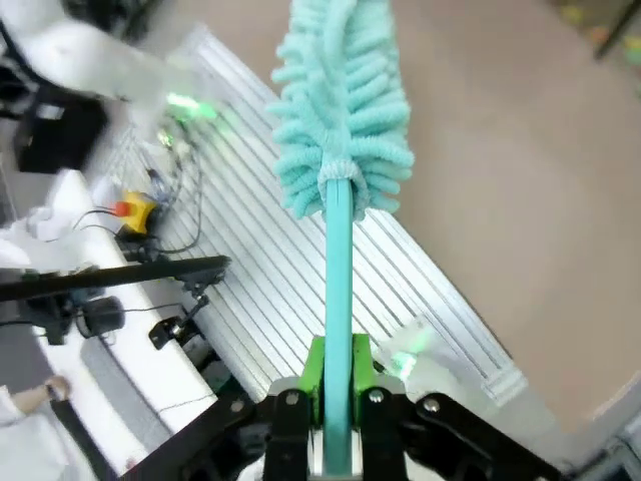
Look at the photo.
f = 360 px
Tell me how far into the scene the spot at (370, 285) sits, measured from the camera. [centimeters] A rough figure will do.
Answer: approx. 64 centimeters
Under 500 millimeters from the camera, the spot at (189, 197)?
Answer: no
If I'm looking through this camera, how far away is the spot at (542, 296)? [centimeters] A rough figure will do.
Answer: approx. 42 centimeters
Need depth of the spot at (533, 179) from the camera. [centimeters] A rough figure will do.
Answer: approx. 42 centimeters
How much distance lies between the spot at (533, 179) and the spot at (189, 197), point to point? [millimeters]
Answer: approx. 667 millimeters
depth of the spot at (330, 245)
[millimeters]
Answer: approx. 130 millimeters
